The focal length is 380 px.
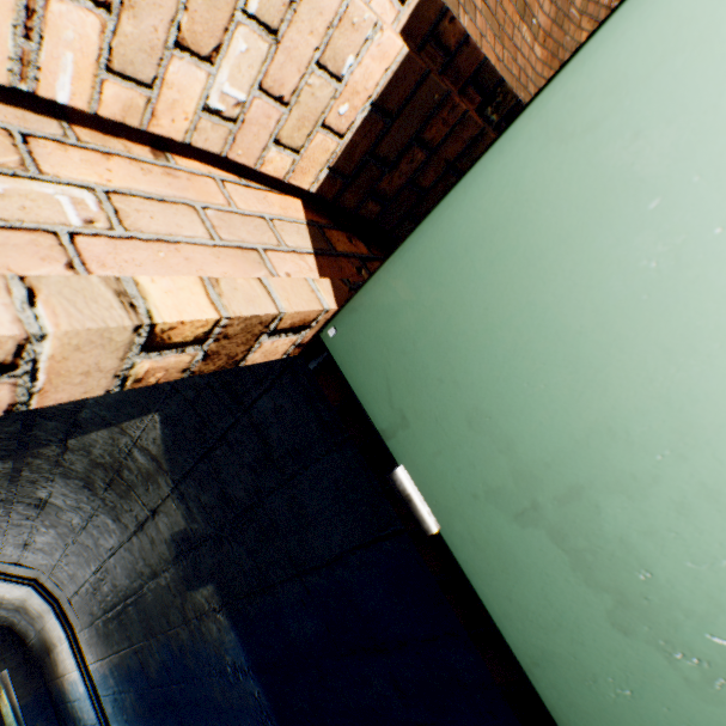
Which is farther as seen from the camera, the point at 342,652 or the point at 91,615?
the point at 91,615

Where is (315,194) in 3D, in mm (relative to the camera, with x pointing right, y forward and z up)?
(-129, 1042, 457)

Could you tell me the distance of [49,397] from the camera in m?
0.52

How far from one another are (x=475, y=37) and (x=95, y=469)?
11.1ft

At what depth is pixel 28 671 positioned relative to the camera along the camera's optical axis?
244 inches

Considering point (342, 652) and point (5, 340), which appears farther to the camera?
point (342, 652)

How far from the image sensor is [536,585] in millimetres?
622

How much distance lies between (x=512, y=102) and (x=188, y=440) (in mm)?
1858

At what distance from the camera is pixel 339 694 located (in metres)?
1.56

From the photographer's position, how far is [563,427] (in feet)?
1.82

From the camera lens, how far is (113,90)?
603 millimetres

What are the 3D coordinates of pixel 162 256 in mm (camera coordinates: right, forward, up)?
(-318, 614, 169)

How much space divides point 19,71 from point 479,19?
245 cm

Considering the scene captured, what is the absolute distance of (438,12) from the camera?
2.59ft

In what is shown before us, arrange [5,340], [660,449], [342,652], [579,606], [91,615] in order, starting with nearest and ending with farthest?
1. [5,340]
2. [660,449]
3. [579,606]
4. [342,652]
5. [91,615]

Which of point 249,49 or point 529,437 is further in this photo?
point 249,49

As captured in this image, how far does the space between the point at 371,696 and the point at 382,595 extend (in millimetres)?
479

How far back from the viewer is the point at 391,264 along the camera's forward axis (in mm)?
685

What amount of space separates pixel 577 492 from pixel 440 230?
452 mm

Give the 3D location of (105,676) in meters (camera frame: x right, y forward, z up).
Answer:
(-2.51, 3.79, -3.07)

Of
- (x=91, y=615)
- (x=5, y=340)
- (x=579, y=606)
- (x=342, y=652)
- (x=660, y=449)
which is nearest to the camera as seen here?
(x=5, y=340)

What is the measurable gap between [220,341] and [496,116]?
0.93m

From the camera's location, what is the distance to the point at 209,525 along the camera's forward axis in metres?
1.98
